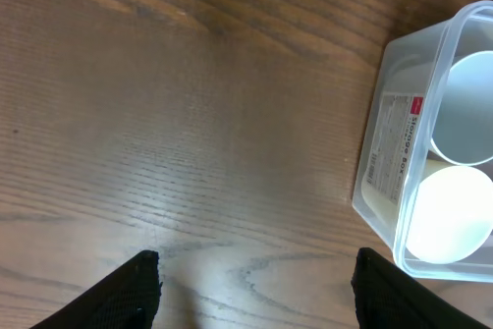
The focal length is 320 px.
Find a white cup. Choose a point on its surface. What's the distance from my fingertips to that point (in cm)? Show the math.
Where the fingertips would meet: at (247, 265), depth ≈ 9.5 cm
White cup: at (456, 210), depth ≈ 22.8 cm
Ahead = object depth − fingertip depth = 22.8 − 9.5 = 13.3 cm
Right of the fingertips ≈ 14.9 cm
Down from the fingertips ≈ 0.8 cm
Distance = √(ahead² + right² + down²) = √(13.3² + 14.9² + 0.8²) = 20.0 cm
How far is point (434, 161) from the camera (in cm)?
22.7
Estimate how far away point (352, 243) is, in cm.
32.4
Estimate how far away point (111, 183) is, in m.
0.28
